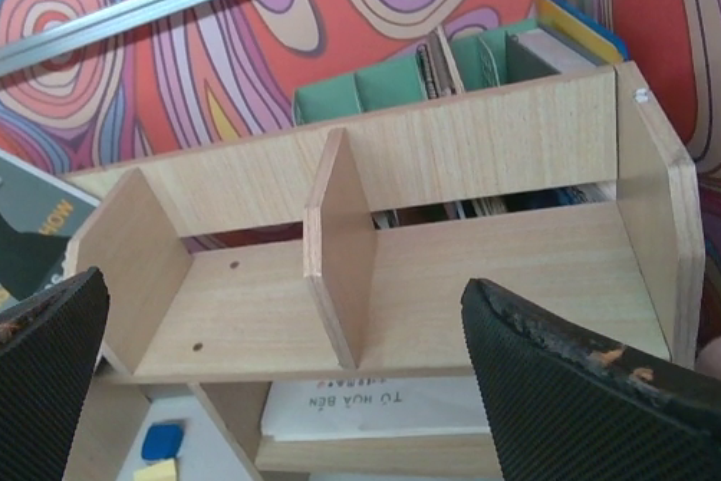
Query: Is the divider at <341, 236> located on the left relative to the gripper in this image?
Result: no
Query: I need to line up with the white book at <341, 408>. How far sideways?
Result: right by 1.8in
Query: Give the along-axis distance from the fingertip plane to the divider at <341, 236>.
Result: around 6.0in
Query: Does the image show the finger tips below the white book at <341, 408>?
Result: no
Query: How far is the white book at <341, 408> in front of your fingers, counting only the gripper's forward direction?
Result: around 4.3in
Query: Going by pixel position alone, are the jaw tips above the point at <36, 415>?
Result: yes
